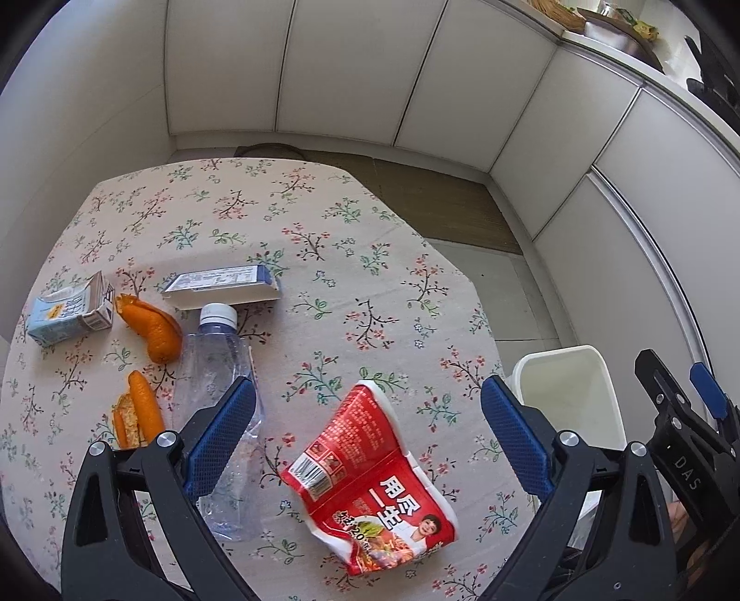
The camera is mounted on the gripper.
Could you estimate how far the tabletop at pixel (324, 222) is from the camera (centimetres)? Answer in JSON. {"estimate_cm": 33.0}
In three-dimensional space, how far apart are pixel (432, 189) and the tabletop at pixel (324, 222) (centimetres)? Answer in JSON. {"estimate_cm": 71.4}
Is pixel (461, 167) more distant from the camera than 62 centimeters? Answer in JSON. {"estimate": true}
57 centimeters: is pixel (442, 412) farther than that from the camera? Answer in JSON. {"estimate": false}
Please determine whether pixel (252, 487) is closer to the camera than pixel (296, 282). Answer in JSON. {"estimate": true}
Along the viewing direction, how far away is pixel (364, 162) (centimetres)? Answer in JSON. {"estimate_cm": 91.7}
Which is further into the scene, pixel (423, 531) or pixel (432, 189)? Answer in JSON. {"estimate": "pixel (432, 189)"}
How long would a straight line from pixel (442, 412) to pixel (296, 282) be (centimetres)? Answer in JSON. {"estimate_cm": 18.6}
